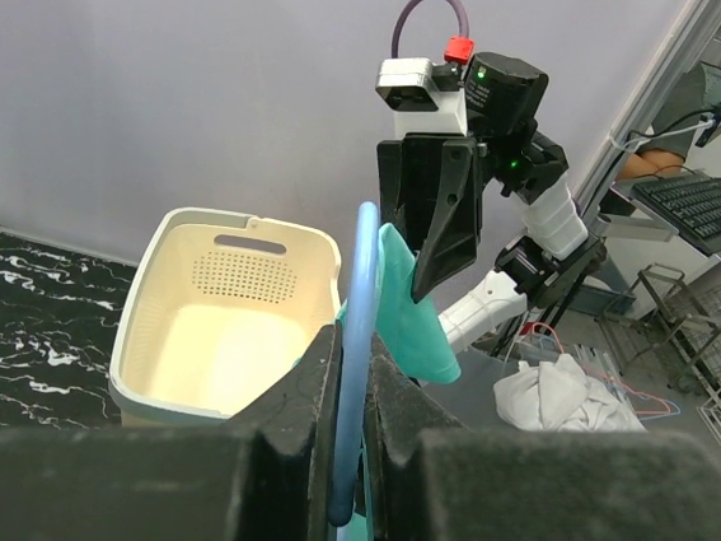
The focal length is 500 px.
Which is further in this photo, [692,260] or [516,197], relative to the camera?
[692,260]

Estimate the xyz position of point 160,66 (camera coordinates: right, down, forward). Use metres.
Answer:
(-0.302, -0.308, 0.748)

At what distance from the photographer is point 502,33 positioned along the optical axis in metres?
0.699

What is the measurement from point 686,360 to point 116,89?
9.215 feet

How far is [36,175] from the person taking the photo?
0.875 metres

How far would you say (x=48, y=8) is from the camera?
0.714m

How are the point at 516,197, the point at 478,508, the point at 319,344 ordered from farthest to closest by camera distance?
the point at 516,197 → the point at 319,344 → the point at 478,508

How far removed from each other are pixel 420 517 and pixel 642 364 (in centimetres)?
282.2

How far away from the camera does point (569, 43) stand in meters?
0.703

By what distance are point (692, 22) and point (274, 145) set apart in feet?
2.018

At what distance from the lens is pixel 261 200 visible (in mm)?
869

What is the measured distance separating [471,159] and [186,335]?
589 millimetres

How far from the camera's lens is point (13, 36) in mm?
741

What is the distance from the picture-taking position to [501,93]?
1.361 feet

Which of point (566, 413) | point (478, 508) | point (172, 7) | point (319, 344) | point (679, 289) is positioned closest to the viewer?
point (478, 508)

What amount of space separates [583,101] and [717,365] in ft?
7.546

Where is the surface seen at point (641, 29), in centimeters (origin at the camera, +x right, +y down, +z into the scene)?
(39.0, -33.4, 68.7)

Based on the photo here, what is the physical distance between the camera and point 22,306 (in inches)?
30.02

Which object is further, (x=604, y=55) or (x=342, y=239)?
(x=342, y=239)

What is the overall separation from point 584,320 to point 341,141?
7.329 ft

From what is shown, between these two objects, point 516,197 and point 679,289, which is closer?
point 516,197

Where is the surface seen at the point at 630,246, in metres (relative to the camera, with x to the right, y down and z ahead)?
(1.520, -0.136, 2.802)

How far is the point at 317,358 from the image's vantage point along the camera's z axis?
114 mm
